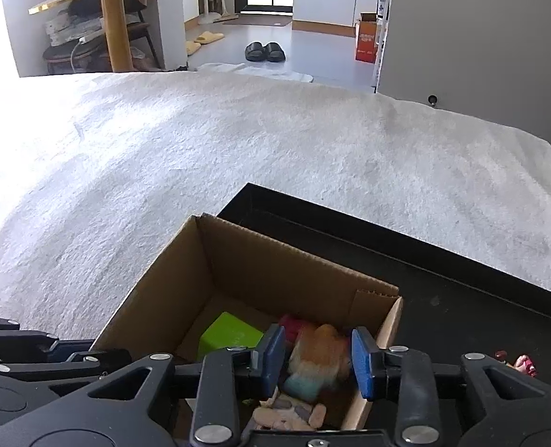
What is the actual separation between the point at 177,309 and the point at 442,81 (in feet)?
4.710

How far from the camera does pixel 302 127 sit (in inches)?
20.28

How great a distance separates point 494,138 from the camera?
47.9 centimetres

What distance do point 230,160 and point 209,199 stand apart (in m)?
0.083

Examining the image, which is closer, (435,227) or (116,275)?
(116,275)

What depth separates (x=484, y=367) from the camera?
72 millimetres

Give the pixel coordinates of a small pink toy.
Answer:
(520, 363)

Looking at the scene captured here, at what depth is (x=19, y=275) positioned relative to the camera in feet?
1.037

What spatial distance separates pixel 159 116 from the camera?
0.555 meters

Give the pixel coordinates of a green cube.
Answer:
[229, 338]

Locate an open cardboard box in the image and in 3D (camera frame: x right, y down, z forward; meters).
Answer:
(289, 262), at (0.008, 0.025, 0.220)

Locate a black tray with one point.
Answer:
[473,295]

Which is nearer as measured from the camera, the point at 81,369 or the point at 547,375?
the point at 81,369

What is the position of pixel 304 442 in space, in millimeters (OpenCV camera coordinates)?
(4, 38, 53)

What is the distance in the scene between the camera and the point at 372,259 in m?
0.319

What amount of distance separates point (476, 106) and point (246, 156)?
1.278 meters

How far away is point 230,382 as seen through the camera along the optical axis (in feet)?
0.248

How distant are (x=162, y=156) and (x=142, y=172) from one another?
0.139 feet

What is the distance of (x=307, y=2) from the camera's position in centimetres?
217.0

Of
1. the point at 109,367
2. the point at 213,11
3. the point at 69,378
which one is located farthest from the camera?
the point at 213,11

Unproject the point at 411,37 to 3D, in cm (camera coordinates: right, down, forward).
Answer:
(51.9, -75.7, 119.4)
